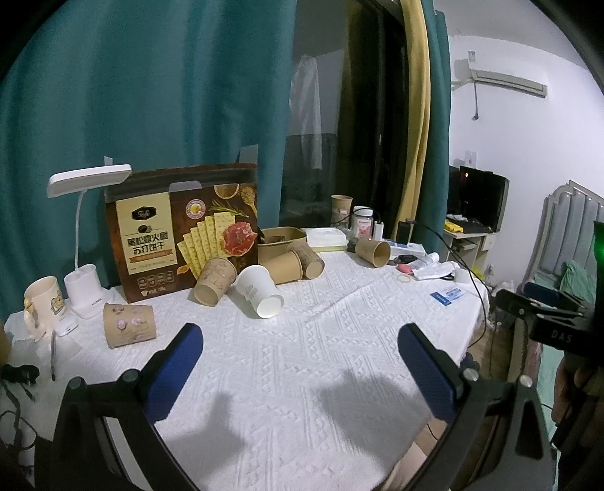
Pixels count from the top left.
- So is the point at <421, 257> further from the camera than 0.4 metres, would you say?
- Yes.
